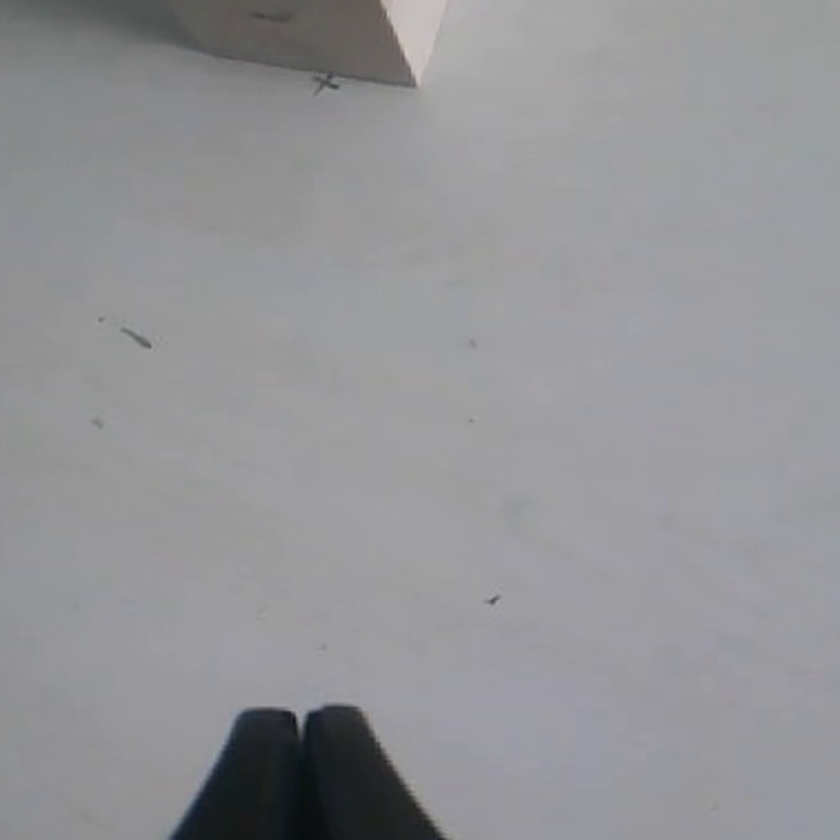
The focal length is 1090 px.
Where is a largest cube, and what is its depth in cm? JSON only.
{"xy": [314, 32], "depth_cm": 34.3}
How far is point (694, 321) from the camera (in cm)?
31.7
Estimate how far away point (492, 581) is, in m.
0.325
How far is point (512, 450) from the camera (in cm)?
32.9
